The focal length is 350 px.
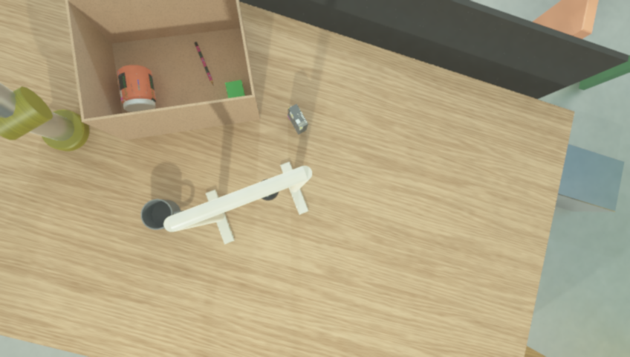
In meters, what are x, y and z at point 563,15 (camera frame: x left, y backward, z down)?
(-1.166, -1.626, -0.765)

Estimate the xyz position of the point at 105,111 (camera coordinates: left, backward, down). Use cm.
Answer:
(55.3, -91.3, -17.7)

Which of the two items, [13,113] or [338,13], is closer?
[13,113]

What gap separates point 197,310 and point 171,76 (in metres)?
0.69

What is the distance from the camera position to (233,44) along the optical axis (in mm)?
1071

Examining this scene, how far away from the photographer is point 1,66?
1001mm

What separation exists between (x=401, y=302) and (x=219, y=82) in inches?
34.30

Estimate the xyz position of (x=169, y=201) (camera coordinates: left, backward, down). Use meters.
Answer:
(0.411, -0.975, 0.064)

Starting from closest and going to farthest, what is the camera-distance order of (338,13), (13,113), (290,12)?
(13,113)
(338,13)
(290,12)

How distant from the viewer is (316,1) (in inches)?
46.28

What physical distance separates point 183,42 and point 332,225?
28.34 inches

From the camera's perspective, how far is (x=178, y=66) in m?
1.05

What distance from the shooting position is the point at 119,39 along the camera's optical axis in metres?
1.02

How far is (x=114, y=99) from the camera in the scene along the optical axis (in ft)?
3.22

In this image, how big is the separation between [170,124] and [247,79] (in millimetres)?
272

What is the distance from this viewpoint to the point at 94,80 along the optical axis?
88.5 cm

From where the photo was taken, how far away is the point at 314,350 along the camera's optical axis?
40.20 inches

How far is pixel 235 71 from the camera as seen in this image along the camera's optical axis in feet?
3.49

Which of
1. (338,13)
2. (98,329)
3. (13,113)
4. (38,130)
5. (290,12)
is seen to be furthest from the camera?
(290,12)

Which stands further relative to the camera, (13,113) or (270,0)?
(270,0)

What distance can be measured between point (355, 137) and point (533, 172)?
1.979 feet

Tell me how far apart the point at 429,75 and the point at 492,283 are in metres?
0.69

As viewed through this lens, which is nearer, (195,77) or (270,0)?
(195,77)
